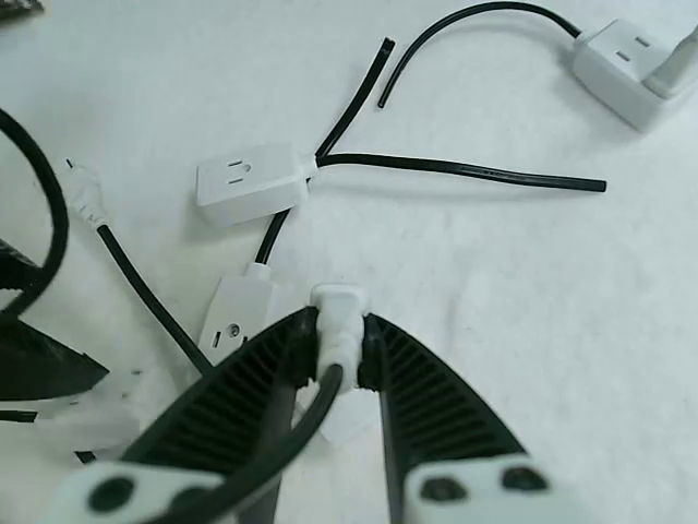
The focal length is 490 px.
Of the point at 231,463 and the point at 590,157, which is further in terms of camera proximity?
the point at 590,157

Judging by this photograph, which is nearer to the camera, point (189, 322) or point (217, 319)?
point (217, 319)

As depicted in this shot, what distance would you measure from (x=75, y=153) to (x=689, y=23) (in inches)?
12.90

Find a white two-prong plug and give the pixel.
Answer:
(339, 302)

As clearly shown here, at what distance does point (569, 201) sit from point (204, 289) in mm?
173

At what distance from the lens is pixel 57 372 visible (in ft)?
0.572

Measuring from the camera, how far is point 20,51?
31.3cm

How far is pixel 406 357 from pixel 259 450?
1.65 inches

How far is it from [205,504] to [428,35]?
246 mm

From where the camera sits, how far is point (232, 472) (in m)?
0.080

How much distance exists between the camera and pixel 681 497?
0.584 ft

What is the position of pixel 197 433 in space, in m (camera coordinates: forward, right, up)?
(0.087, -0.025, -0.031)

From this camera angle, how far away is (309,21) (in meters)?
0.283

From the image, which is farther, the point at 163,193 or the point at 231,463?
the point at 163,193

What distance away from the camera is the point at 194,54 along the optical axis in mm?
288

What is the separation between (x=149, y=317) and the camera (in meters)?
0.235

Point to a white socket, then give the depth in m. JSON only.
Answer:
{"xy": [231, 319], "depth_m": 0.207}

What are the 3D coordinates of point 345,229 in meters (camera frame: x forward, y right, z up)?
(0.235, 0.001, 0.012)

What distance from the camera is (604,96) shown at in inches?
9.11
